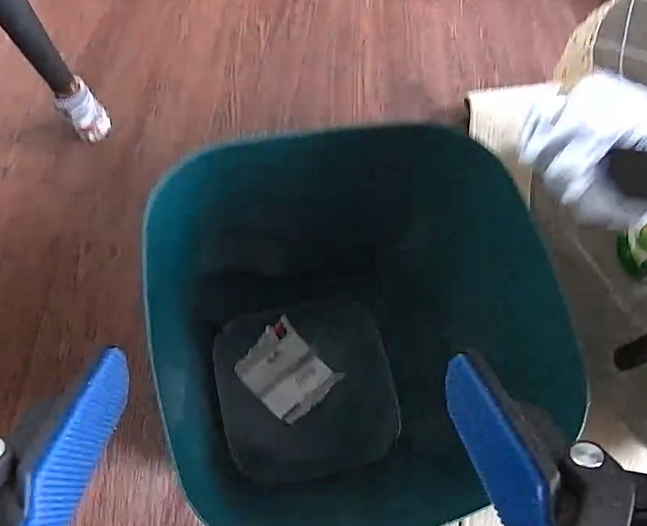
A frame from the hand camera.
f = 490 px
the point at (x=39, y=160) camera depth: 21.5 in
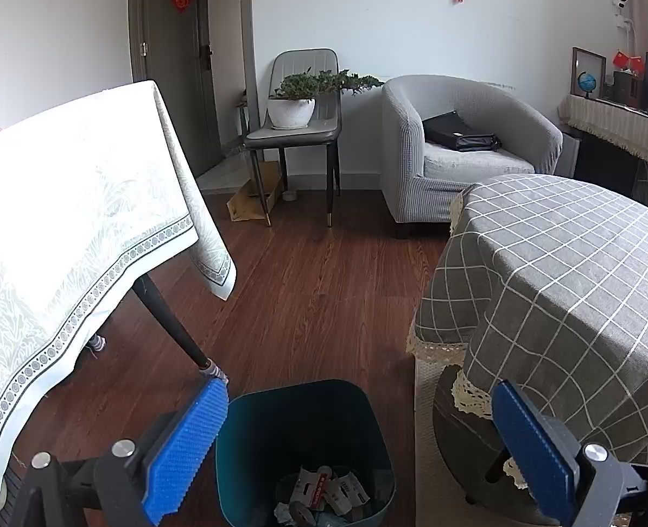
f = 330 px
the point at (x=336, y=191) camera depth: 72.5 in
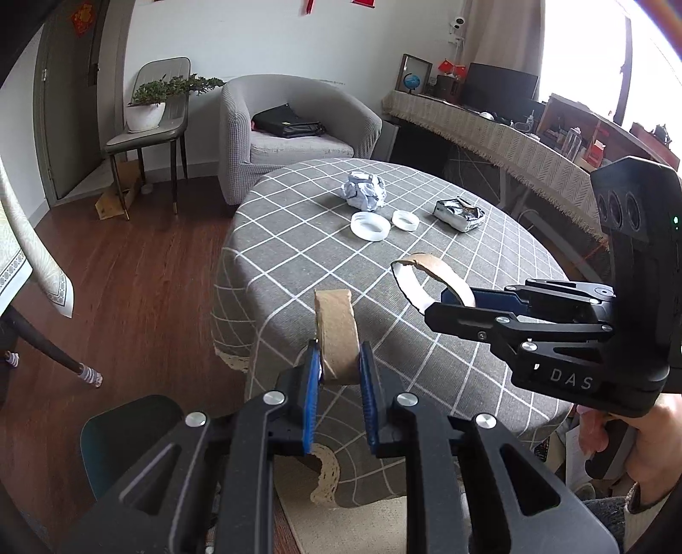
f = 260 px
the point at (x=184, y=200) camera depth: 47.6 in
